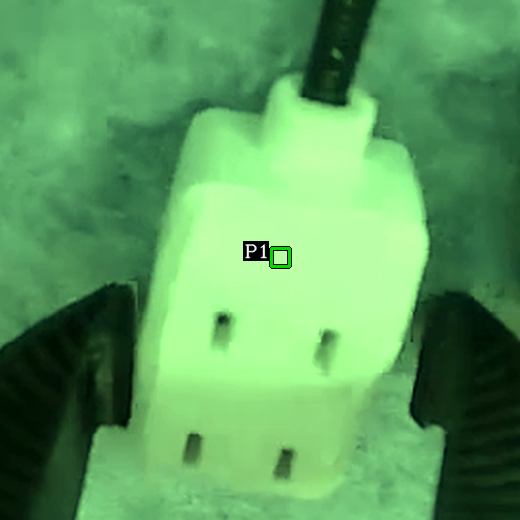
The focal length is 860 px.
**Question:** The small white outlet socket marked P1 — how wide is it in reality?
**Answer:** My estimate is 34 mm.

